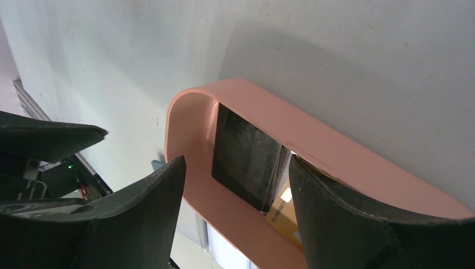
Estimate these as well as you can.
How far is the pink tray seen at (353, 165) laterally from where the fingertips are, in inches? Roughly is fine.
Right by 2 in.
